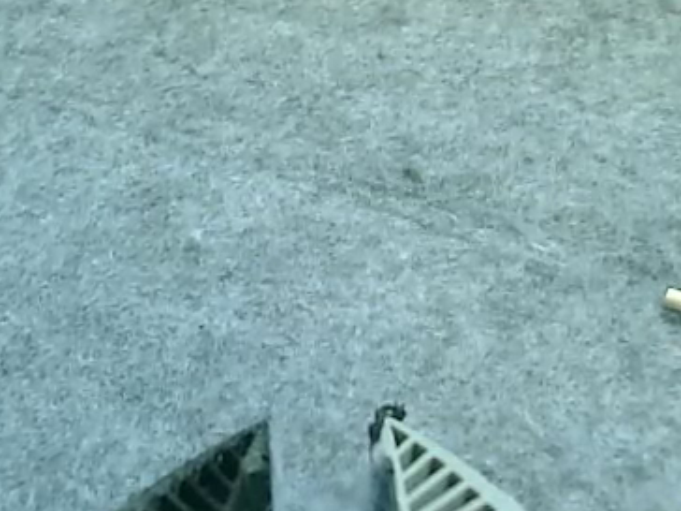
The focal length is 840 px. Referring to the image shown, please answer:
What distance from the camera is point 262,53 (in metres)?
0.28

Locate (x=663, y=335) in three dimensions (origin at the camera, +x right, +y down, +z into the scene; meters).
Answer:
(0.074, 0.019, 0.196)

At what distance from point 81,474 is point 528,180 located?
137 millimetres

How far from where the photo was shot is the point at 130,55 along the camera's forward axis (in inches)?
11.32

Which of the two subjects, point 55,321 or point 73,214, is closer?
point 55,321

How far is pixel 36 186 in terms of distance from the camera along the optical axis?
0.26 metres

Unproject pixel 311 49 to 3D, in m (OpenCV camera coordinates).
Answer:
(-0.009, -0.065, 0.274)

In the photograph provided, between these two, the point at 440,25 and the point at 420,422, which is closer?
the point at 420,422

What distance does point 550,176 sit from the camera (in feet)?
0.75

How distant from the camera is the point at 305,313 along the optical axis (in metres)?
0.22

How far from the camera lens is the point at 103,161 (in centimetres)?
26.0

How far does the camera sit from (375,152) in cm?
24.3

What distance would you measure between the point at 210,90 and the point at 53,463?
127 mm

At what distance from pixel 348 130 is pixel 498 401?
9.7 centimetres

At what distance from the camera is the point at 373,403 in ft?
0.65

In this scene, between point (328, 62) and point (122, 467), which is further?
point (328, 62)

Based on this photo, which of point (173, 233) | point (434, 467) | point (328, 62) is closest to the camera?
point (434, 467)

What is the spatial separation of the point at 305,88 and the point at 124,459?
0.13m

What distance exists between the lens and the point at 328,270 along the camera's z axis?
222 millimetres

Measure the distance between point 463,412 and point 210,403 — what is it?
0.201 ft

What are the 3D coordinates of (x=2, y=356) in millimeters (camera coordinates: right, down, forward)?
(-91, 27, 223)

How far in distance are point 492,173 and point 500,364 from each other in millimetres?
58

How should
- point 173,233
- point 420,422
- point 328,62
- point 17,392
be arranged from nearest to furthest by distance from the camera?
point 420,422
point 17,392
point 173,233
point 328,62
